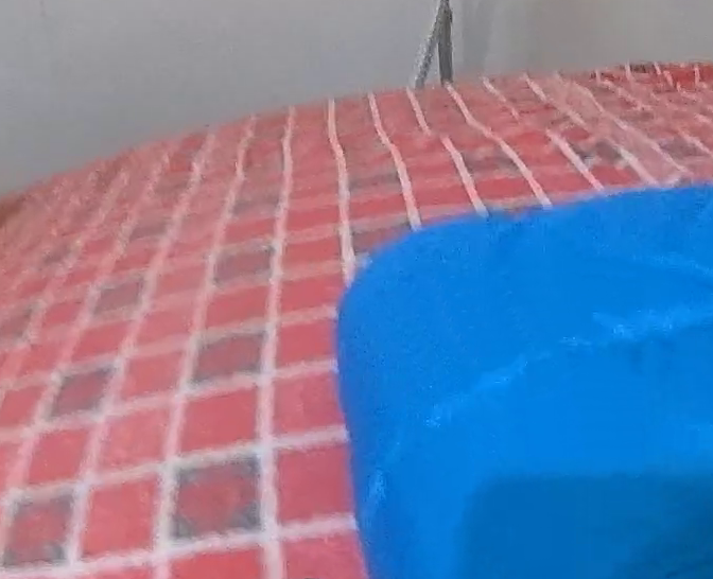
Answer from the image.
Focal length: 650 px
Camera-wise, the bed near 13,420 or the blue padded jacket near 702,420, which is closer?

the blue padded jacket

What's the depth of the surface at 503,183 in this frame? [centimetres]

49.3 cm

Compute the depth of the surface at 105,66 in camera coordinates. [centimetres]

107.8 cm

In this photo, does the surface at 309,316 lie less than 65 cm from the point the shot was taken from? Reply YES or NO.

YES

